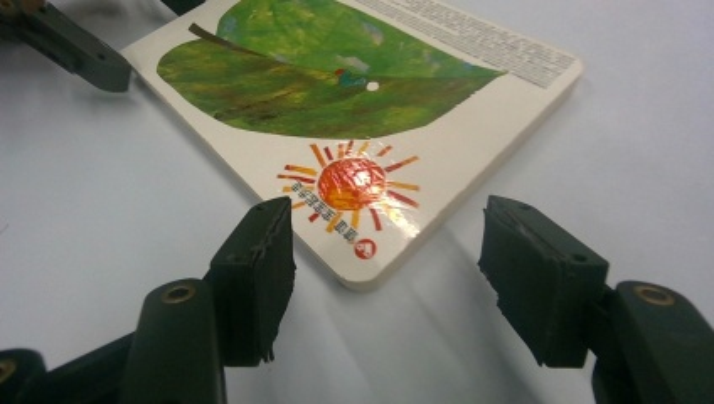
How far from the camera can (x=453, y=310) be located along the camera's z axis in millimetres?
109

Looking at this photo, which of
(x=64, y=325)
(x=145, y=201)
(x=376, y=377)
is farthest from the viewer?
(x=145, y=201)

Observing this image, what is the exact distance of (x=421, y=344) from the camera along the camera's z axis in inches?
4.13

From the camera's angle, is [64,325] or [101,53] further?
[101,53]

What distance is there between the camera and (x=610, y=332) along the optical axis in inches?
2.46

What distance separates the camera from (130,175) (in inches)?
6.20

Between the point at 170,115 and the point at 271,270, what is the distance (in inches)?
5.34

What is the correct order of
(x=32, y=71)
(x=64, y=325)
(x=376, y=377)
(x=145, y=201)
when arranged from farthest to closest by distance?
(x=32, y=71), (x=145, y=201), (x=64, y=325), (x=376, y=377)

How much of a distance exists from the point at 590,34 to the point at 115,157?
0.737 feet

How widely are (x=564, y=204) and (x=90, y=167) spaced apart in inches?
7.68

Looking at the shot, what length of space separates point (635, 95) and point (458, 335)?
12.2 cm

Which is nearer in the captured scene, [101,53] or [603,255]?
[603,255]

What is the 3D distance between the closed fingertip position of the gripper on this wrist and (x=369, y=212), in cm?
0.9

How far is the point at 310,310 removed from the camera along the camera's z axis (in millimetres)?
114

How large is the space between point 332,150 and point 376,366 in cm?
7.4

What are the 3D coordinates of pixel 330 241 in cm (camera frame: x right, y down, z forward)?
(-0.8, 1.3, 11.6)

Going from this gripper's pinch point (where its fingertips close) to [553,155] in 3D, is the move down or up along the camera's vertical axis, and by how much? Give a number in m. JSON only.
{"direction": "up", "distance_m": 0.023}

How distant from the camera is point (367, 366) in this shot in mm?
103

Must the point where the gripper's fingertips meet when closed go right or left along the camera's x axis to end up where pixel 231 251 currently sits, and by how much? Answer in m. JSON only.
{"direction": "left", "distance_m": 0.033}

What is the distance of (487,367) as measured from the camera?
0.327 ft

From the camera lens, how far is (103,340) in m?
0.12

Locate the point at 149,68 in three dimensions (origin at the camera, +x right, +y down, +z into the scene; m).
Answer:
(-0.099, -0.064, 0.174)

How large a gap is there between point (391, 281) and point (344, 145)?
5.3 cm

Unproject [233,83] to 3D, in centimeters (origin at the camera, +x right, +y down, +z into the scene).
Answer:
(-5.4, -5.2, 16.1)

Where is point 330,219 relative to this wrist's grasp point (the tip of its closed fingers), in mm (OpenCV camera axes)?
(-17, -1, 8)

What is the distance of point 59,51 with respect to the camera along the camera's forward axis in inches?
6.33
